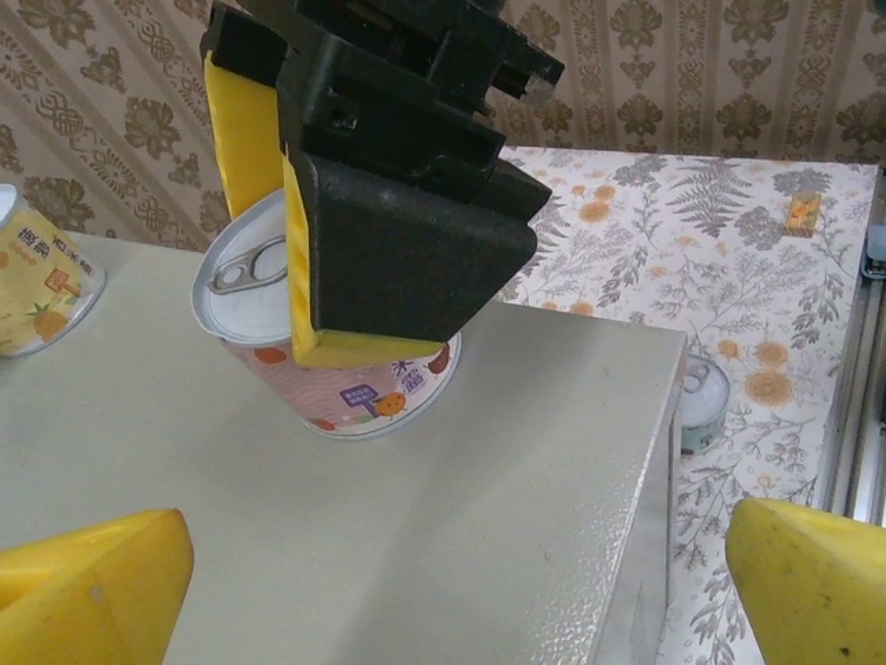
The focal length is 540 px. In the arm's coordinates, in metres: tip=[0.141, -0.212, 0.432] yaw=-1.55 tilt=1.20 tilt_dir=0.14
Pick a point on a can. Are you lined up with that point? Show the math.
Can: at (362, 402)
Spot straight below the gripper: (533, 625)
Gap right in the image ≈ -0.047 m
Gap up in the image ≈ 0.067 m
Image right, in the arm's axes = (cos(yaw), sin(yaw)) = (cos(-1.55), sin(-1.55)) = (0.021, -1.000)
Image up, in the arm's axes = (-sin(yaw), cos(yaw)) = (1.000, 0.021)
Move = gap right × image right + gap up × image up = -0.047 × (0.021, -1.000) + 0.067 × (1.000, 0.021) = (0.066, 0.048) m
New position = tip + move = (0.141, -0.212) + (0.066, 0.048) = (0.207, -0.164) m
Length of the move = √(0.066² + 0.048²) = 0.082 m
Lined up (within 0.02 m)? 0.082 ≥ 0.02, so no
